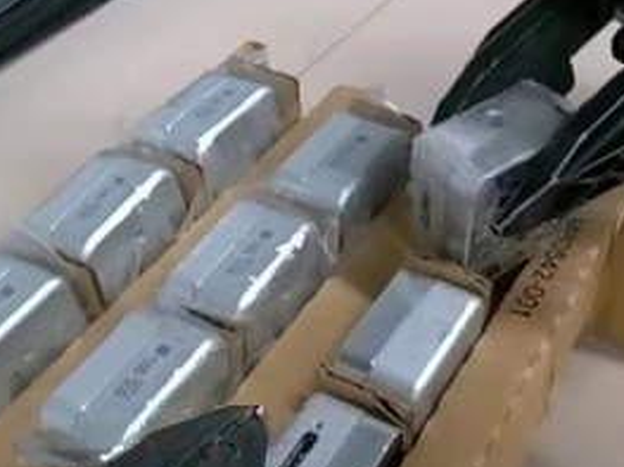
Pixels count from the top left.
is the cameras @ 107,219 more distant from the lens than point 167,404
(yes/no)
Yes
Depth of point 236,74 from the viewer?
About 29.4 cm
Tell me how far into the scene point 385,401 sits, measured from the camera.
About 20.0 cm
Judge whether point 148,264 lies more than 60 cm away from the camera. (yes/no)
No
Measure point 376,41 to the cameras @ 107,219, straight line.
About 18.7 cm
